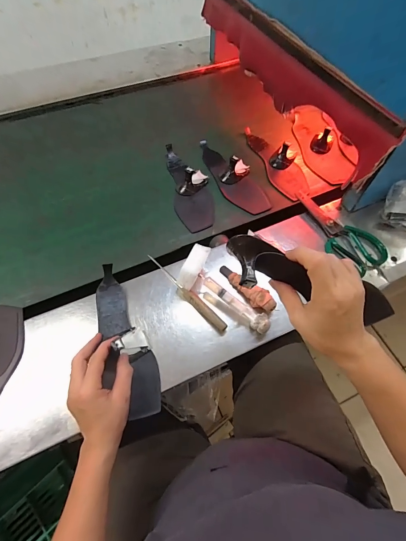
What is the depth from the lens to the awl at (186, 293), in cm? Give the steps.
Edge pixels: (147, 256), (226, 329)
Physical size across the view ~ 18.4 cm
Size in the image = sqrt((226 - 147)**2 + (329 - 256)**2) = 108 px
Focal length ~ 280 px
Distance from the camera = focal length * physical size / size in the image = 280 * 18.4 / 108 = 47.7 cm
